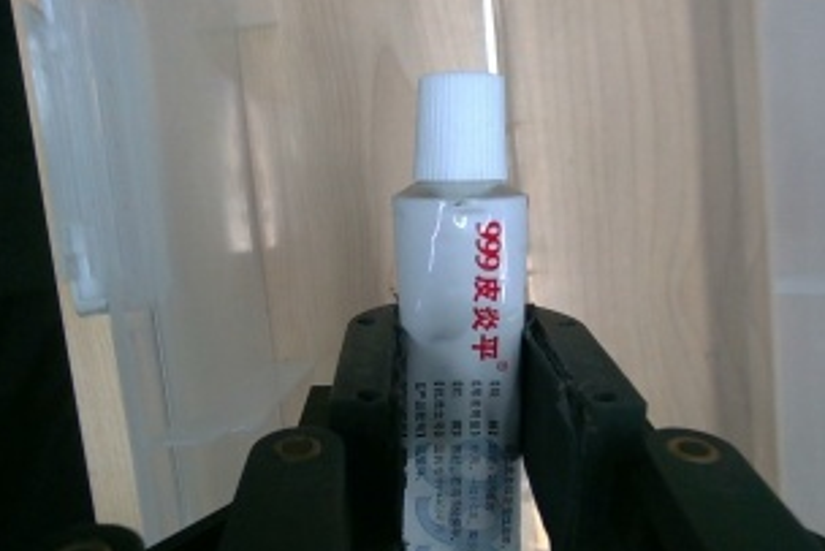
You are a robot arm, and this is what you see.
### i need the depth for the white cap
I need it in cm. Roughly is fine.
9

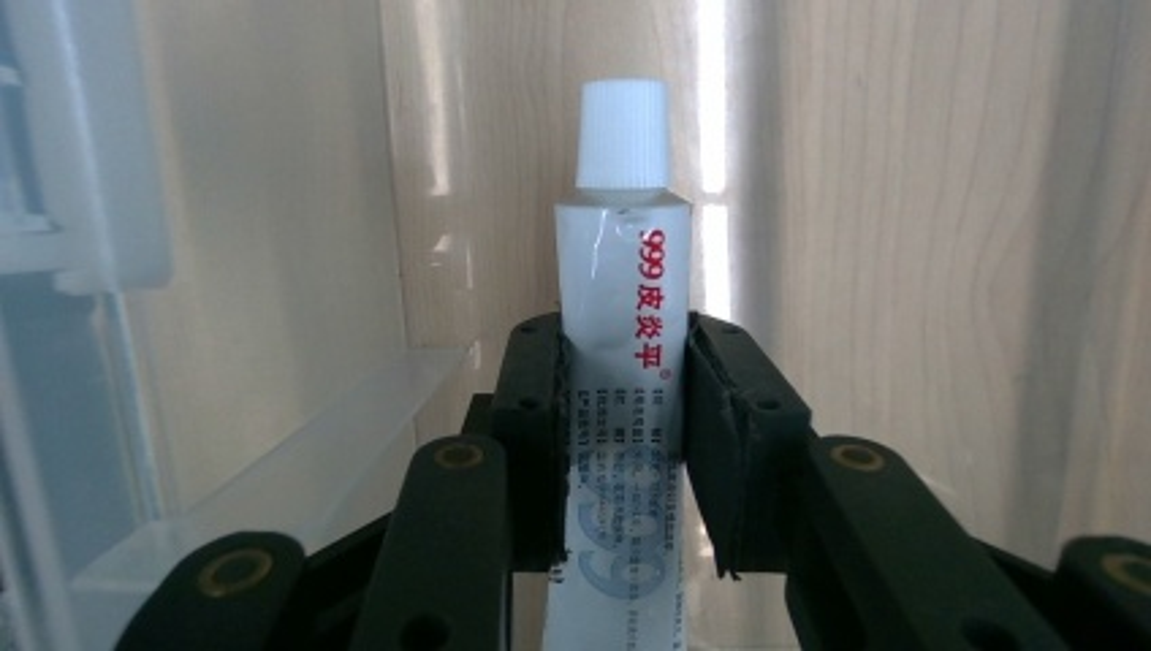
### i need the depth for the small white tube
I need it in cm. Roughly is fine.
9

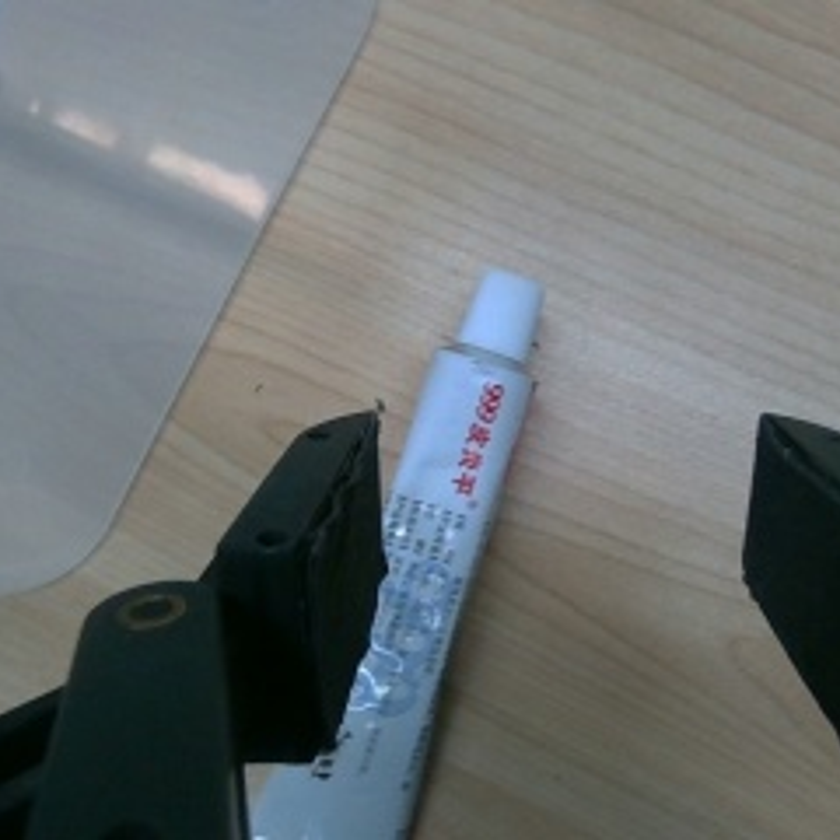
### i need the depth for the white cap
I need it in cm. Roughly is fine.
16

